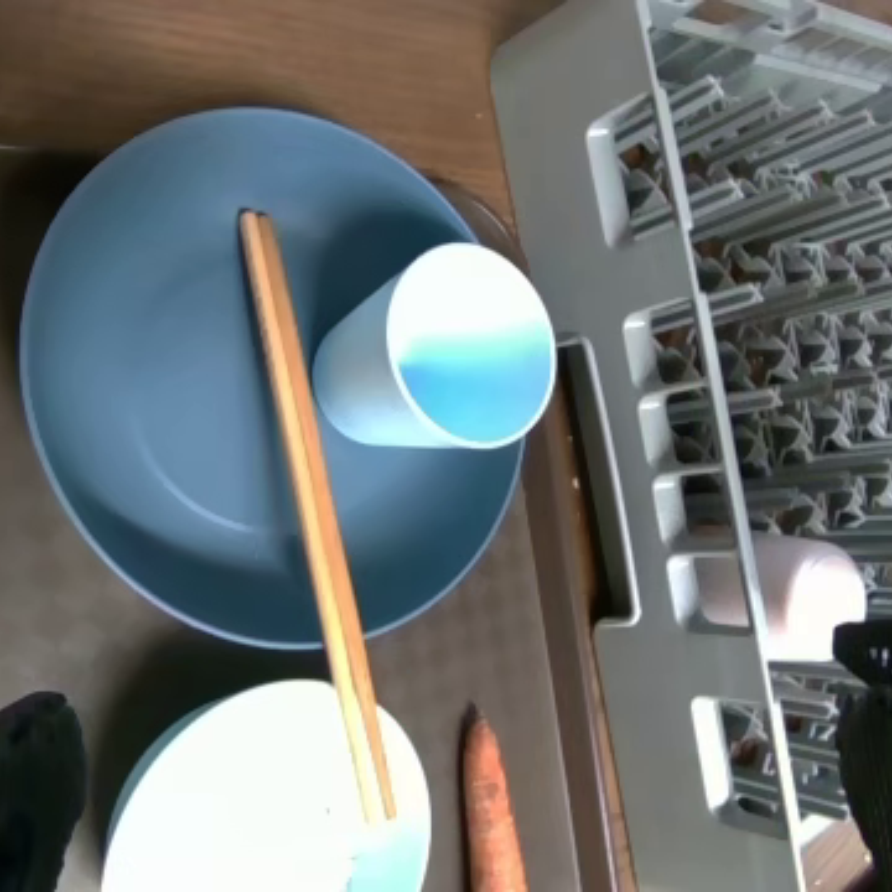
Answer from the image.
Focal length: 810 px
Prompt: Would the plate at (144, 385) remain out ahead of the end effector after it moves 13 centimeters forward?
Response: Yes

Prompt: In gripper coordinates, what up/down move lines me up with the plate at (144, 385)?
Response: Down by 4.2 centimeters

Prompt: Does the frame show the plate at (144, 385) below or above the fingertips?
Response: Above

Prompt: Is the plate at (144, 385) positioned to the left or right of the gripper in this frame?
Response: left

